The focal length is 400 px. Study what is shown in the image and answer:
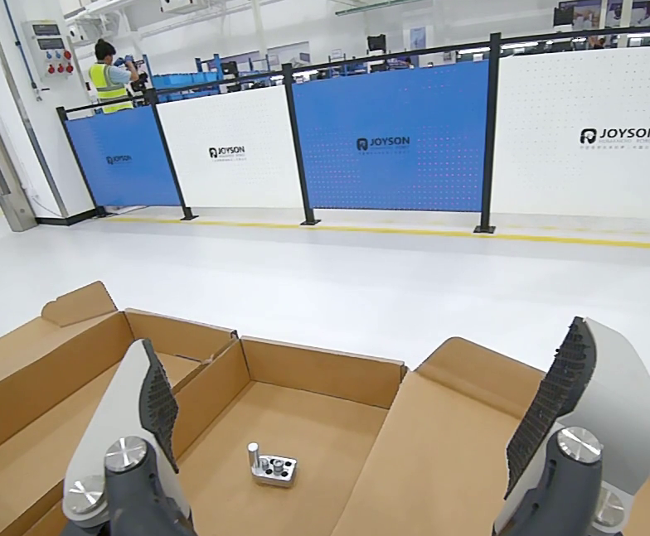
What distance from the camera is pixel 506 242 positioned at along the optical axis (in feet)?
7.509

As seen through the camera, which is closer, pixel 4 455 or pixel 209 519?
pixel 209 519

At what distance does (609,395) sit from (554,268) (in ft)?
7.035

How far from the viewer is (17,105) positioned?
406.6 centimetres

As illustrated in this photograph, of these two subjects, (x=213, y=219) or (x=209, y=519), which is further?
(x=213, y=219)

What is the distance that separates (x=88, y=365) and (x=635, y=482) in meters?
0.629

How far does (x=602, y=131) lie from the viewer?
1963 mm

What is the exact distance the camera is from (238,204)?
333.1 centimetres

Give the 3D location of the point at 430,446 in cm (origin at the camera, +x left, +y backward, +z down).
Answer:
(-8.1, -31.4, 15.1)

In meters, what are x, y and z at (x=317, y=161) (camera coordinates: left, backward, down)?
(0.109, -2.801, -0.700)

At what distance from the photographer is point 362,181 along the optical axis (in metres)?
2.693

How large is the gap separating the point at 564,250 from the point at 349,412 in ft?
6.954

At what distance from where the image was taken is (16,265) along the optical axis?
3141mm

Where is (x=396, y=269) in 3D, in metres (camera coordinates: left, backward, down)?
(-0.331, -2.138, 0.022)

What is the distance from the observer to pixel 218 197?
3.413m

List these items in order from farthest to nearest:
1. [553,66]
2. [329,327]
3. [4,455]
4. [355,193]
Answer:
[355,193]
[553,66]
[329,327]
[4,455]

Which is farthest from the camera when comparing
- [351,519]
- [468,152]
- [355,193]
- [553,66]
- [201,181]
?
[201,181]

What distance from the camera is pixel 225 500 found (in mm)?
352

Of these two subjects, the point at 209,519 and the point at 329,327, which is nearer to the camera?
the point at 209,519

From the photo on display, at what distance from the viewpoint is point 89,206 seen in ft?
14.426

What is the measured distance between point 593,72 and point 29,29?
479.9cm

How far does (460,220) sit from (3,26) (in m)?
4.499

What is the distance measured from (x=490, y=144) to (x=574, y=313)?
3.561 feet
